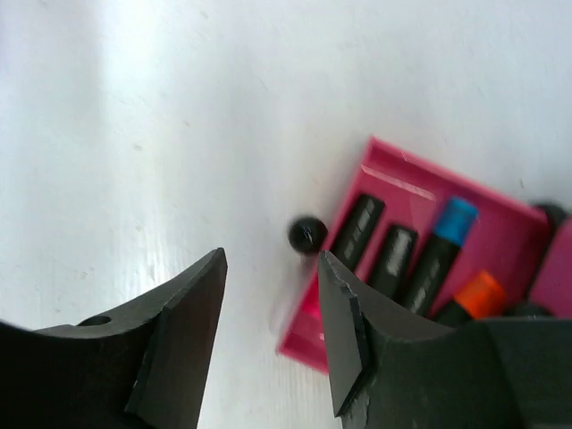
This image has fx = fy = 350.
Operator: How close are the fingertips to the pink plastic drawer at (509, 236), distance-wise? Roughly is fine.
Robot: Roughly 9 inches.
